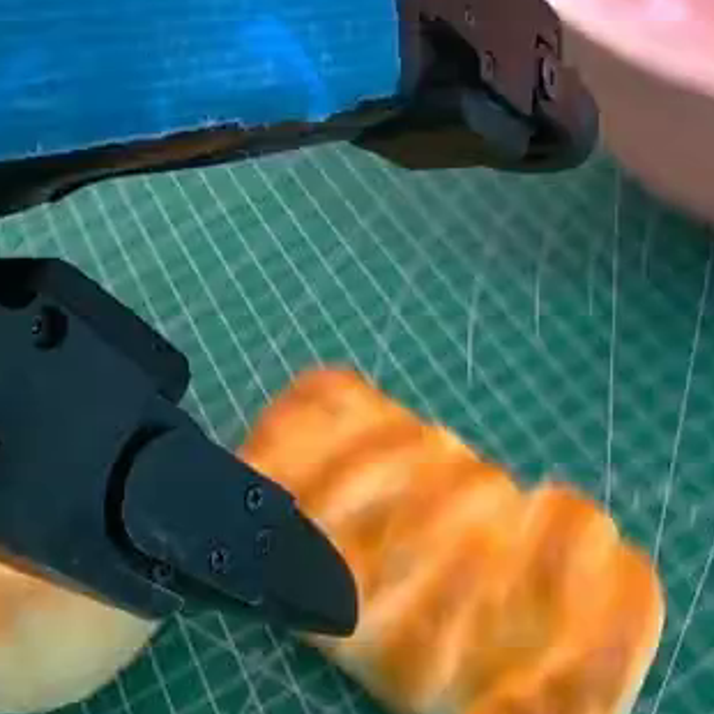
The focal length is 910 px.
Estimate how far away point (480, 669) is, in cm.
18.4
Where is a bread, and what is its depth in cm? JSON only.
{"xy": [510, 611], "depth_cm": 18.8}
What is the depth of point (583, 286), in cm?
28.9
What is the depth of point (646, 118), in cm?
22.7
